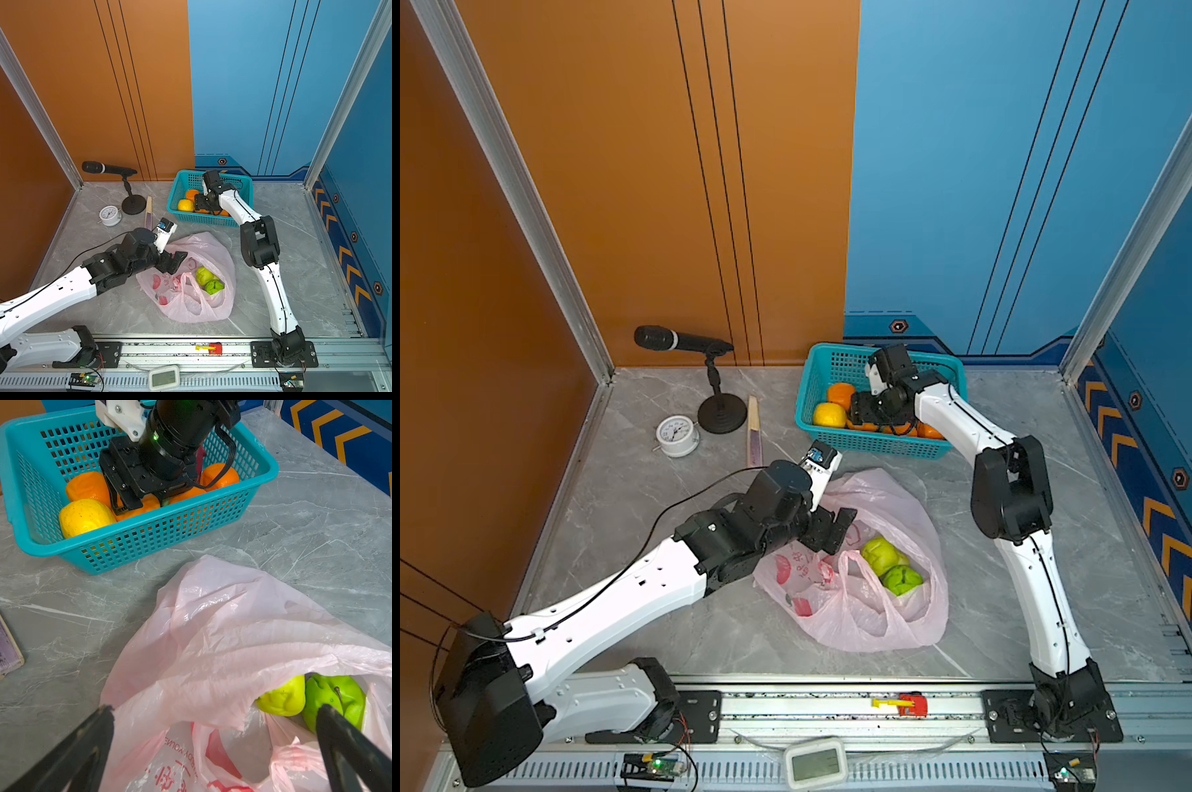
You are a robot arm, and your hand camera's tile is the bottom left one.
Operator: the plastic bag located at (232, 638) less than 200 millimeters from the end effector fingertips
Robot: Yes
